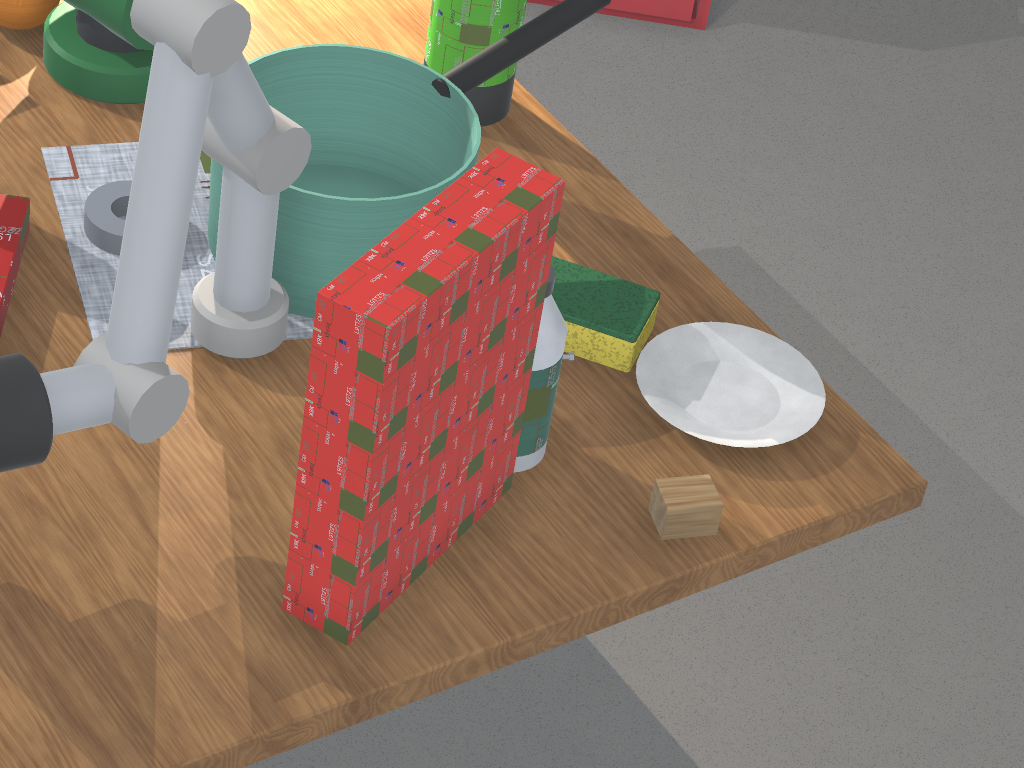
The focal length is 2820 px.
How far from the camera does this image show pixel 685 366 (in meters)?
2.111

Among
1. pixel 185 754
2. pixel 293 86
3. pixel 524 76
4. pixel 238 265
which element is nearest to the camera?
pixel 185 754

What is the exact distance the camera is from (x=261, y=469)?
1.971m

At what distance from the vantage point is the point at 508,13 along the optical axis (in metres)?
2.252

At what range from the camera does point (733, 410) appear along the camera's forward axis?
2081 millimetres

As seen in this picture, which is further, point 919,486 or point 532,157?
point 532,157

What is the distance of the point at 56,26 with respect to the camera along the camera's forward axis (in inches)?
90.10

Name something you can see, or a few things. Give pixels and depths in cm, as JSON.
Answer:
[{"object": "plate", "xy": [730, 384], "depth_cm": 210.3}, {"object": "sponge", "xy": [603, 314], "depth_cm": 209.6}]

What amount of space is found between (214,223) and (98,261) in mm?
91

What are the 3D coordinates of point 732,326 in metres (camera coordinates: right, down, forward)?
(0.167, -0.044, 2.137)

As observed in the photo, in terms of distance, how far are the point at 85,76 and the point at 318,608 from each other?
23.98 inches

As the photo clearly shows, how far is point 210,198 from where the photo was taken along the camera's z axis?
2130 millimetres

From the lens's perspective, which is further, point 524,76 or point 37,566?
point 524,76

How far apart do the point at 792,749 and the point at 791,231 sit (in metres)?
0.957

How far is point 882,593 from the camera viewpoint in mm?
3320

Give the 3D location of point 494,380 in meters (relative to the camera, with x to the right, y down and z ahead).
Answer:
(-0.012, -0.002, 1.866)

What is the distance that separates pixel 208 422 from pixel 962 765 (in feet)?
4.557

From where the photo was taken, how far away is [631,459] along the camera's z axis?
2030 mm
